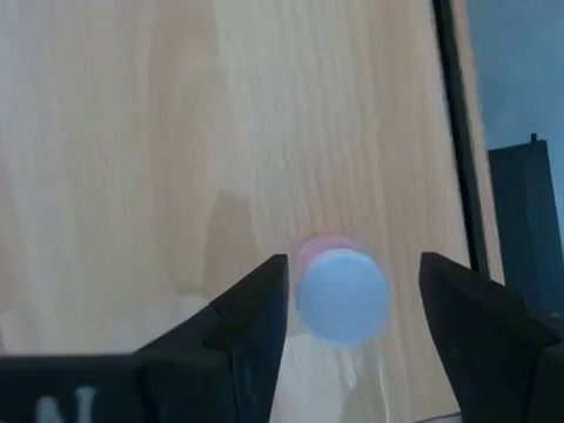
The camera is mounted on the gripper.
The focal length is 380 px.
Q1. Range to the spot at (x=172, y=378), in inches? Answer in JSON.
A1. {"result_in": 1.6}

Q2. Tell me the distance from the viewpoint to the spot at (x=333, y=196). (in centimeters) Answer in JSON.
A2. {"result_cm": 16.4}

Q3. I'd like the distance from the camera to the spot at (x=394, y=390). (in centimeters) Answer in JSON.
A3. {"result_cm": 16.8}

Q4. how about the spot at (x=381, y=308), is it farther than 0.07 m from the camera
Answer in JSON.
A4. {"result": true}

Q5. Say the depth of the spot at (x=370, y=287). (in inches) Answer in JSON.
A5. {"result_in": 4.0}

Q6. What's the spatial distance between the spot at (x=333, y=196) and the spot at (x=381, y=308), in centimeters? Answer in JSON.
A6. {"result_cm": 7.1}

